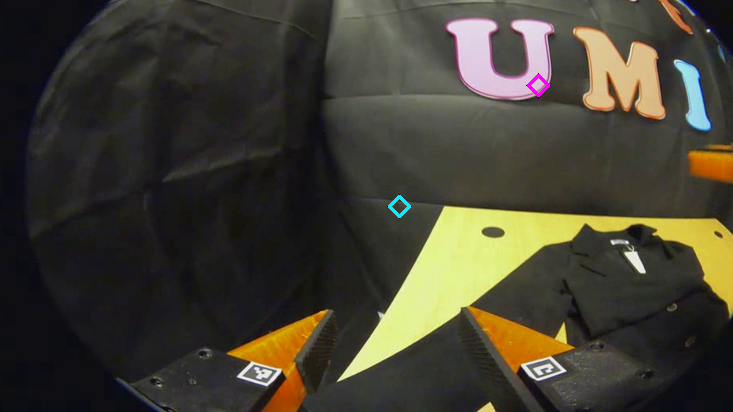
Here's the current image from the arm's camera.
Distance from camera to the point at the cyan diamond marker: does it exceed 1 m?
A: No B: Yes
A: No
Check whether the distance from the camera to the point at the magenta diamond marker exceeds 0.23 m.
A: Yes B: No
A: Yes
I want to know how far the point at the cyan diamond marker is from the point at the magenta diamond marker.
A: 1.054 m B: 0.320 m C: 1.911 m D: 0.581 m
D: 0.581 m
